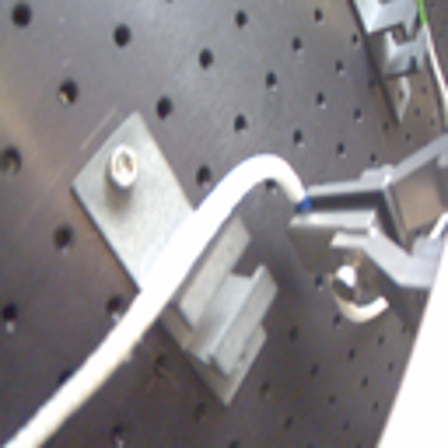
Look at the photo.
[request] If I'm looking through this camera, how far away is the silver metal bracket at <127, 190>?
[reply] 11.4 cm.
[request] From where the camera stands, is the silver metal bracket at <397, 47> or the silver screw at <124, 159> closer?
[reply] The silver screw.
